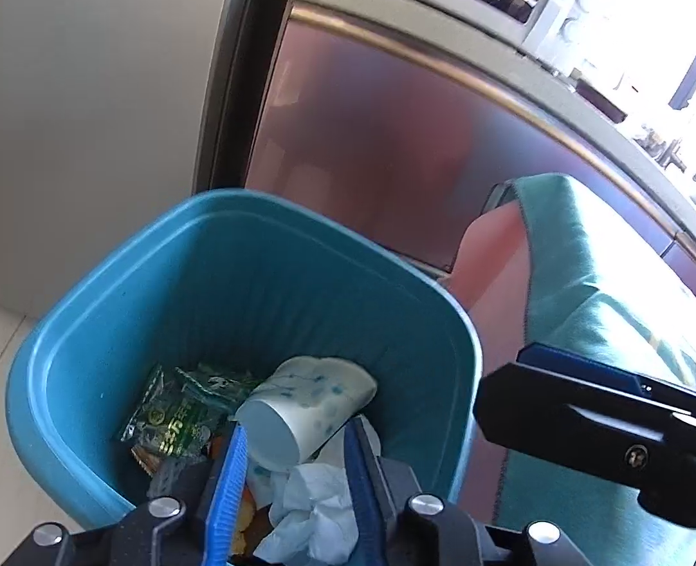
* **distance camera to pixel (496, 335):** 0.342 m
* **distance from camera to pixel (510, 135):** 0.484 m
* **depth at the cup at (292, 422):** 0.217 m
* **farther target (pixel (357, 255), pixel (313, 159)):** pixel (313, 159)
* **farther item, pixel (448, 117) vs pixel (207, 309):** pixel (448, 117)
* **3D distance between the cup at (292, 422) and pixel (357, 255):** 0.106 m
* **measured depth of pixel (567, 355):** 0.140 m
